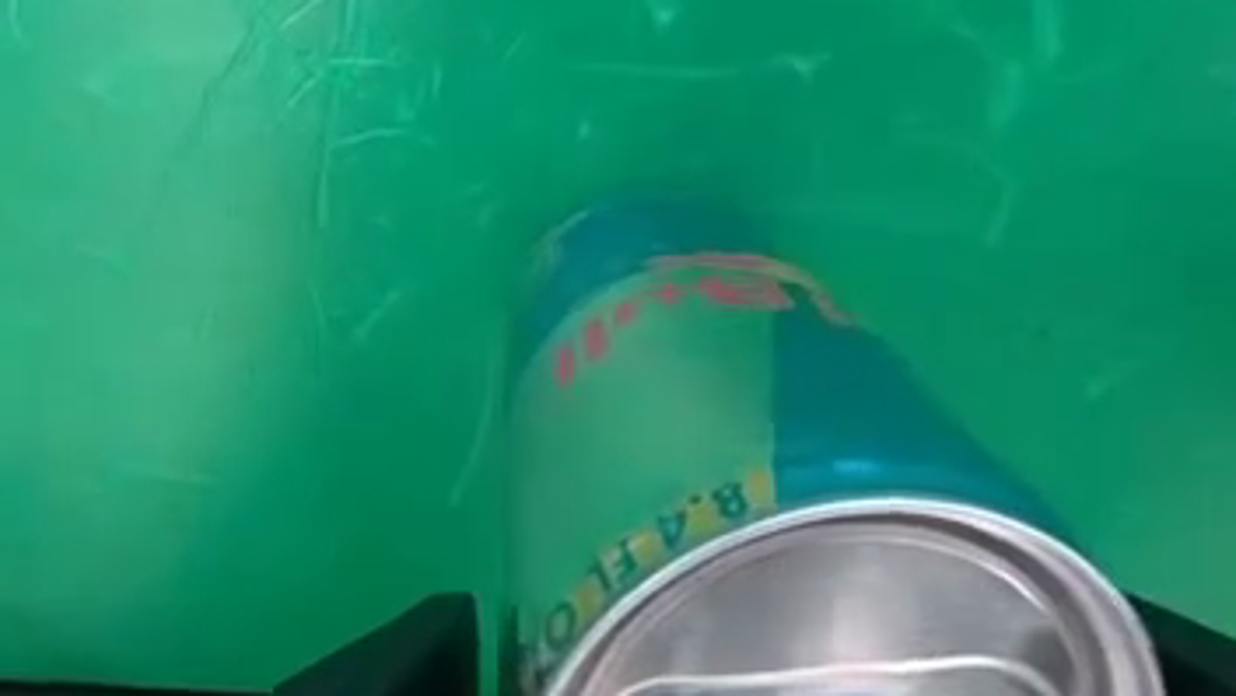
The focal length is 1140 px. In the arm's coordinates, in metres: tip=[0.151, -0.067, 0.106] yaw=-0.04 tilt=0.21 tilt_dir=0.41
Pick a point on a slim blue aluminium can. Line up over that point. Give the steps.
Slim blue aluminium can: at (772, 687)
Spot straight below the gripper: (782, 646)
Offset right in the picture ~ -0.006 m
Offset up in the picture ~ 0.005 m (measured parallel to the ground, though from here the point appears below the landing spot)
Picture right, in the arm's axes = (cos(yaw), sin(yaw)) = (cos(-0.04), sin(-0.04)) = (0.999, -0.040)
Picture up, in the arm's axes = (-sin(yaw), cos(yaw)) = (0.040, 0.999)
Move = offset right * picture right + offset up * picture up = -0.006 * (0.999, -0.040) + 0.005 * (0.040, 0.999) = (-0.006, 0.005) m
Goal = tip + move = (0.151, -0.067) + (-0.006, 0.005) = (0.145, -0.062) m
Distance to move = sqrt((-0.006)**2 + 0.005**2) = 0.008 m
Lined up already (within 0.02 m)? 0.008 < 0.02, so yes
